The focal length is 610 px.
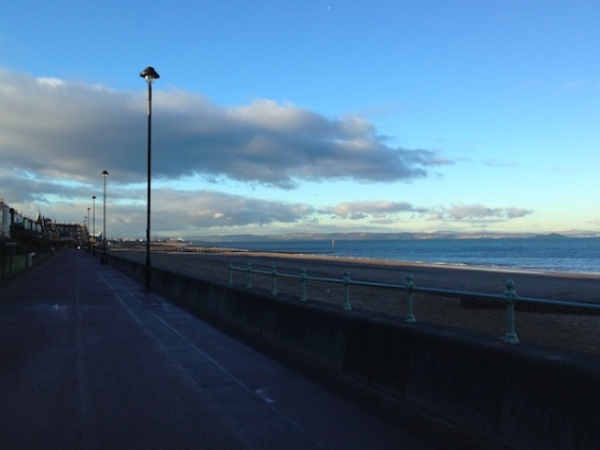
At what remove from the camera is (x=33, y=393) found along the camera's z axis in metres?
8.20

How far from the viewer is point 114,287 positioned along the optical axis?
29225 mm

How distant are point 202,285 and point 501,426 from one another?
15.4 meters

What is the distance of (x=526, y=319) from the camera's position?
1916 centimetres

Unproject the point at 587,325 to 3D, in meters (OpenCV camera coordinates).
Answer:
(8.38, 2.92, 17.79)

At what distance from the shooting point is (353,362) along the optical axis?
9053 mm

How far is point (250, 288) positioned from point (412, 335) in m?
9.15

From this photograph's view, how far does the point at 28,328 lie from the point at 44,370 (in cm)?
569

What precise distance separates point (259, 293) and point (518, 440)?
9614 millimetres

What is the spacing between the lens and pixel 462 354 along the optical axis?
6.64m

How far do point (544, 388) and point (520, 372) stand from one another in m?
0.35

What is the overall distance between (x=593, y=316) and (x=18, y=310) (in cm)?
1883

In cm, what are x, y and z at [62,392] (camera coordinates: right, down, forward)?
(-318, 224, 824)

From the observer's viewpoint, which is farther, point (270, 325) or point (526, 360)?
point (270, 325)

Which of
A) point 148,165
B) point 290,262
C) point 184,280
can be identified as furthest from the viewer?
point 290,262

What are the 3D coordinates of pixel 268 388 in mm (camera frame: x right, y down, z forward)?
(-425, 2224, 8331)

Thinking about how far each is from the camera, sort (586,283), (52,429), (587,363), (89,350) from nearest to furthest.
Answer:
1. (587,363)
2. (52,429)
3. (89,350)
4. (586,283)

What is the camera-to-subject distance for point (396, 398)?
25.2ft

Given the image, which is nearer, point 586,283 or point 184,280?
point 184,280

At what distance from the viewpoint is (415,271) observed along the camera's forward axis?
5129 cm

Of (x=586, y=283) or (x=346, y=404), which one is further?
(x=586, y=283)

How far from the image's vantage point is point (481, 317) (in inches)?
736

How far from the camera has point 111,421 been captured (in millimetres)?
6797
